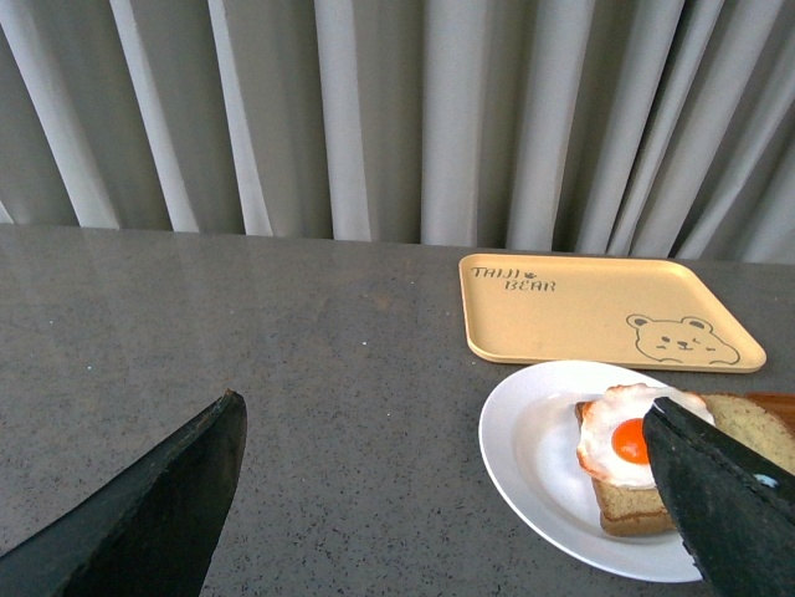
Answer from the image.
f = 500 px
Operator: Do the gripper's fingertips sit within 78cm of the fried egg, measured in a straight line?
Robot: yes
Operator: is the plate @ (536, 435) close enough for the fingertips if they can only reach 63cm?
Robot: yes
